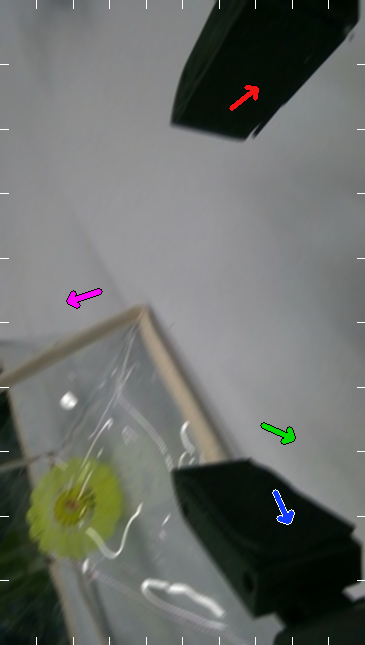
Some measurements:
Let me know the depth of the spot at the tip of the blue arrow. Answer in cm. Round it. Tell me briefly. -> 6 centimetres from the camera.
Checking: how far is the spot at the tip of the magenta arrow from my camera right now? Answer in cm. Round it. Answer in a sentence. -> I'd estimate 31 centimetres.
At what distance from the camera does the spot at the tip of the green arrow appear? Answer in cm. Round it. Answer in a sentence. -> I'd say 14 centimetres.
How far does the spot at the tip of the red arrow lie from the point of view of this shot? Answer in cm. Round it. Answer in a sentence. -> Its depth is about 8 centimetres.
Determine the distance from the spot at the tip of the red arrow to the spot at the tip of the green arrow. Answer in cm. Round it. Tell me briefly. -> Looks like 12 centimetres.
